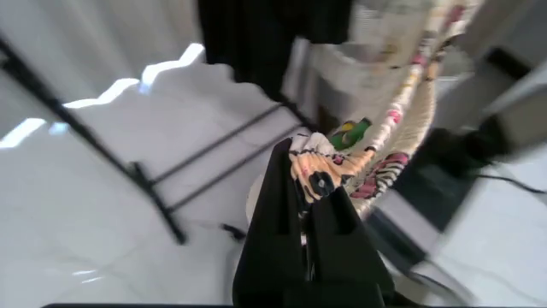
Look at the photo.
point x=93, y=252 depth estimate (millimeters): 1007
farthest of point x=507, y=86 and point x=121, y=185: point x=507, y=86
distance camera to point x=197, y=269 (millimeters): 1011
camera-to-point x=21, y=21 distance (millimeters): 914
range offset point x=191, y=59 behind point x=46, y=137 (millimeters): 245
